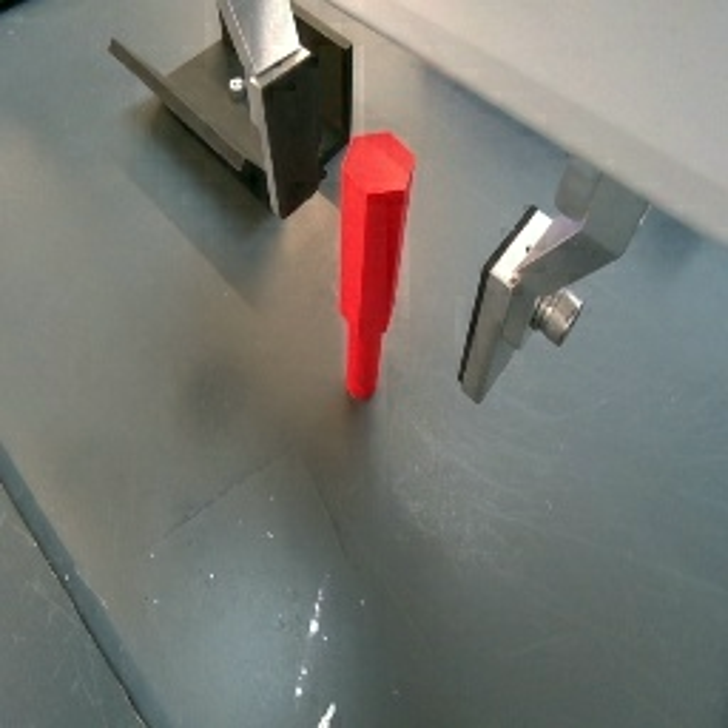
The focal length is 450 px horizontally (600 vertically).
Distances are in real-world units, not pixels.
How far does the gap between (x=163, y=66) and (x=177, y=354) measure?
191mm

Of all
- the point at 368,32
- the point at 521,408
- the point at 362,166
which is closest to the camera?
the point at 362,166

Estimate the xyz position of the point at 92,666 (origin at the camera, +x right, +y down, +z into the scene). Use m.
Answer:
(-0.094, 0.081, 0.157)

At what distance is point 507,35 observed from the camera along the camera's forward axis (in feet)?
0.219

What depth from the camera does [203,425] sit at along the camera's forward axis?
206 millimetres

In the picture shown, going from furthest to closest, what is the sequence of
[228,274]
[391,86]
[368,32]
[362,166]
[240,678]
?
[368,32] → [391,86] → [228,274] → [240,678] → [362,166]

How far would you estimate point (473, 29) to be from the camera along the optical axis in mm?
70

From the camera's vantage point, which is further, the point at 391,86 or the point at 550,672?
the point at 391,86

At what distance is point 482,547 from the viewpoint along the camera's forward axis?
18.7 centimetres

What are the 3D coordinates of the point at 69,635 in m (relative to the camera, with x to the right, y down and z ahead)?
(-0.105, 0.075, 0.161)

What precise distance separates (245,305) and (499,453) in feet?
0.455

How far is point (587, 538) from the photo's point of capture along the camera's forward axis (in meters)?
0.190

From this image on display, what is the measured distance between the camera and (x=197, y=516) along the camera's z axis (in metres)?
0.189

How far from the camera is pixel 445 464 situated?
7.95 inches

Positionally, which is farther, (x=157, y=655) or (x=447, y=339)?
(x=447, y=339)

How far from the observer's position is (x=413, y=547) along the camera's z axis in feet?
0.612

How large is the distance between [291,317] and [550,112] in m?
0.177

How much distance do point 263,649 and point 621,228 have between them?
159mm

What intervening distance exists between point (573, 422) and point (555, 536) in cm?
4.5

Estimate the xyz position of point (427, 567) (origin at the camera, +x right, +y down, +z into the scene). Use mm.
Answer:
(30, 63, 184)

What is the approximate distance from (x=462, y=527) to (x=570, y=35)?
157 mm

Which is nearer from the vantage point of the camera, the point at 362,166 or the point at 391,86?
the point at 362,166

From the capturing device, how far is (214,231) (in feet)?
0.835
